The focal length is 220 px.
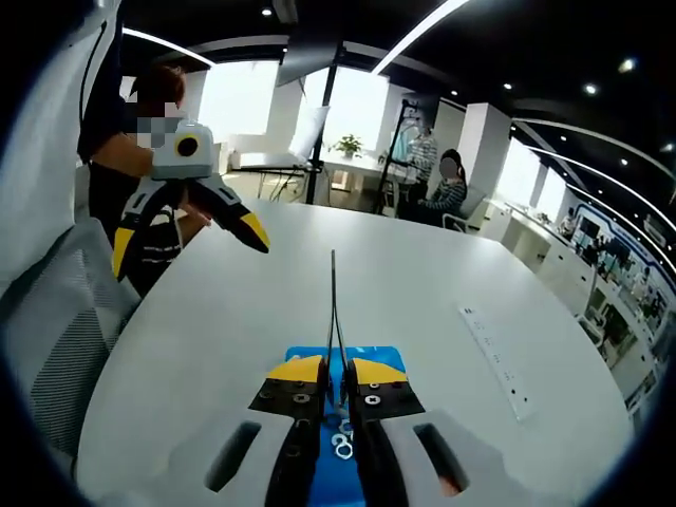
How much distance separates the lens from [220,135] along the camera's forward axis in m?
3.47

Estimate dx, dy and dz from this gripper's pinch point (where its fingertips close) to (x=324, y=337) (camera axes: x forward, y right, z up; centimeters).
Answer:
(16.5, -2.4, -4.7)

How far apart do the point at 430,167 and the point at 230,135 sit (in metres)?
3.71

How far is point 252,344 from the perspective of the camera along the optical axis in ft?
0.83

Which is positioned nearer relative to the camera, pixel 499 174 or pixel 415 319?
pixel 415 319

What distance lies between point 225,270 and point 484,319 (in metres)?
0.51

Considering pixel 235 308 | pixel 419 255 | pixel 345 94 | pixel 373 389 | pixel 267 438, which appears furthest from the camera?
pixel 345 94

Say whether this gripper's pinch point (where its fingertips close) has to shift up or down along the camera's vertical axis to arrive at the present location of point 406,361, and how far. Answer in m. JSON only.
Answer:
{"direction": "down", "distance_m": 0.081}

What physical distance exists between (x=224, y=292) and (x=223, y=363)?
134 mm

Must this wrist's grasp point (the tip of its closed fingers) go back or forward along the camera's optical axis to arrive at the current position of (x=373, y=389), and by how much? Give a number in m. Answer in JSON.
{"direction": "back", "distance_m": 0.048}

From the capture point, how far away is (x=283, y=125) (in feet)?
11.77

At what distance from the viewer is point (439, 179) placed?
7.314 feet

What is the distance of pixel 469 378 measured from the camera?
252 mm

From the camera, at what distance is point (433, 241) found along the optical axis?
0.68m

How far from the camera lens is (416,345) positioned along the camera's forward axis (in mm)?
301

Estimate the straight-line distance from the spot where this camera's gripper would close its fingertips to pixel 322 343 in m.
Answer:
0.17

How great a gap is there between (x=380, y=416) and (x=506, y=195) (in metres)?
5.35

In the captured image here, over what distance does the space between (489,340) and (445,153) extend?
207.6 cm

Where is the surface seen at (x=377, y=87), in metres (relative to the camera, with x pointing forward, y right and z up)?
(3.258, 0.717, 3.212)

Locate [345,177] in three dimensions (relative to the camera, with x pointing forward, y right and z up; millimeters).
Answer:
(3594, 109, 1345)

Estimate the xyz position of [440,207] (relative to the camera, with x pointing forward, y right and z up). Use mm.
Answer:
(1950, 973, 483)

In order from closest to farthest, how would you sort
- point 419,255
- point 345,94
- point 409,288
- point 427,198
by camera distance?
1. point 409,288
2. point 419,255
3. point 427,198
4. point 345,94

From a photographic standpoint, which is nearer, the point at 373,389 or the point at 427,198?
the point at 373,389

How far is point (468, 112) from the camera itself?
10.348 feet

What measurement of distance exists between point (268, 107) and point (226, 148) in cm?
112.3

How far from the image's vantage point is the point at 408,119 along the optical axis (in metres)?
1.61

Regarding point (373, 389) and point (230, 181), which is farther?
point (230, 181)
